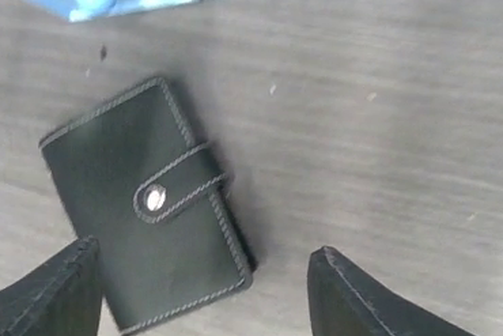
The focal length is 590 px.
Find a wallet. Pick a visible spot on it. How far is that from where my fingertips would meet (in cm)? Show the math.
Where the fingertips would meet: at (203, 259), depth: about 14.9 cm
Wallet: at (137, 173), depth: about 26.7 cm
Forward = object depth - fingertip depth = 26.7 - 14.9 = 11.8 cm
Right of the fingertips: about -3.2 cm
Down from the fingertips: about -2.5 cm
Total distance = sqrt(forward^2 + right^2 + down^2) = sqrt(11.8^2 + (-3.2)^2 + (-2.5)^2) = 12.5 cm
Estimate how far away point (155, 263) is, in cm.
26.4
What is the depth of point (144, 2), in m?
0.28
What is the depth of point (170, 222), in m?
0.26
